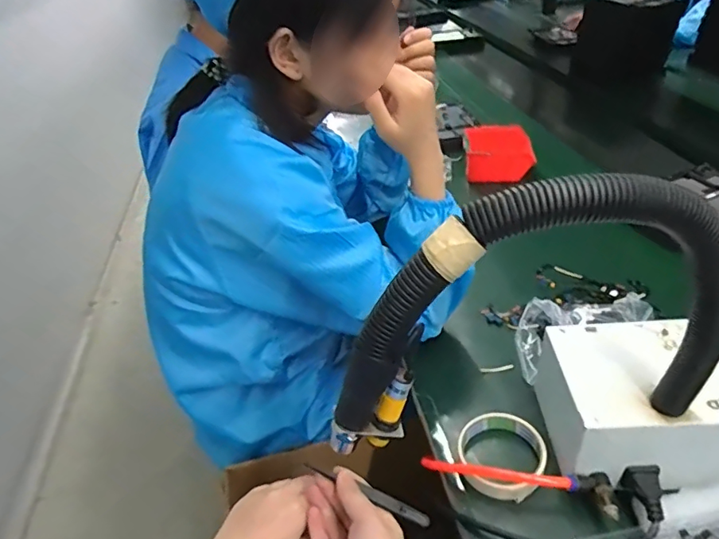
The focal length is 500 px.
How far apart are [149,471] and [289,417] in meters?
0.739

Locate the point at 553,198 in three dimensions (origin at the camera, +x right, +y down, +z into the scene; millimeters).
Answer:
(109, -40, 277)

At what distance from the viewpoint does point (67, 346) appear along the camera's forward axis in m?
1.903

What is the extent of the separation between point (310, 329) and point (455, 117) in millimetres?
722

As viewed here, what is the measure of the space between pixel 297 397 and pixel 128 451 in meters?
0.823

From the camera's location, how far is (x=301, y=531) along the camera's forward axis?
415 mm

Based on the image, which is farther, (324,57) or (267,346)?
(267,346)

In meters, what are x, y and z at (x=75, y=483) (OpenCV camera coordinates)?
(-0.719, 0.544, 1.283)

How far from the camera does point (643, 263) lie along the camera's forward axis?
68.9 cm

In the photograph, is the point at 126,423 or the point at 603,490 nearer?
the point at 603,490

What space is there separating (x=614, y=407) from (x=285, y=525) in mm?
297

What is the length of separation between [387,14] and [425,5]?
5.830 feet

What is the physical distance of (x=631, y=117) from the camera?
1487 mm

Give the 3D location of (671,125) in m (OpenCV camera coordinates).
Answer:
(0.896, -0.414, 1.410)

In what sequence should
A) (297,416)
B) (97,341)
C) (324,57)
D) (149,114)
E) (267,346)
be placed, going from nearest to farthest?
(324,57)
(267,346)
(297,416)
(149,114)
(97,341)

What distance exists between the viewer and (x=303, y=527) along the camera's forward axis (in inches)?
16.39

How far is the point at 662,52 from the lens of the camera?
1289mm

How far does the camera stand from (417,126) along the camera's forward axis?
0.504 m

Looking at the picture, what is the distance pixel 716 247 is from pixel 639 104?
1382 millimetres

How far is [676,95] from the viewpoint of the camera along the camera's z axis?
135.0cm

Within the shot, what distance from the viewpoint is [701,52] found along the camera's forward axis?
130.8cm

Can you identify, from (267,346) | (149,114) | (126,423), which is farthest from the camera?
(126,423)

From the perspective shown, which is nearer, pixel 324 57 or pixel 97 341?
pixel 324 57
